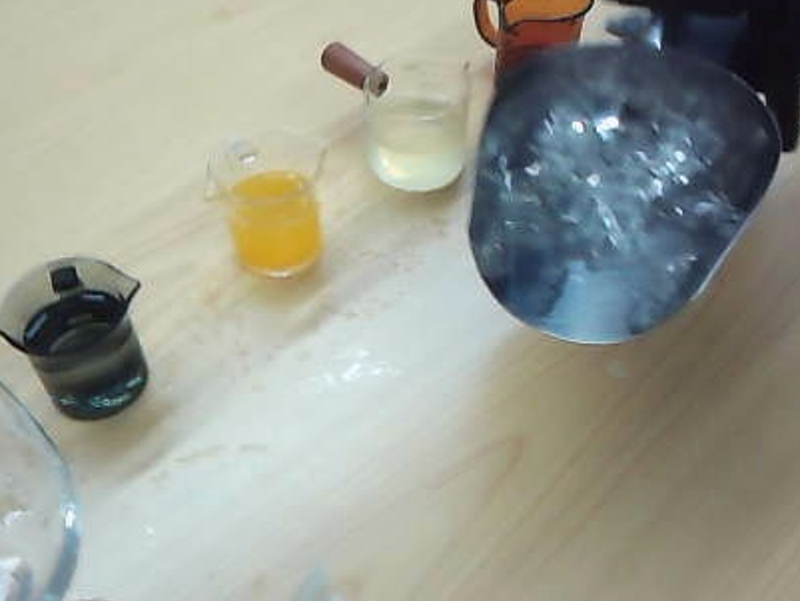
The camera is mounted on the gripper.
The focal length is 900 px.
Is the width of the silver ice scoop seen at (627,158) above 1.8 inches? yes
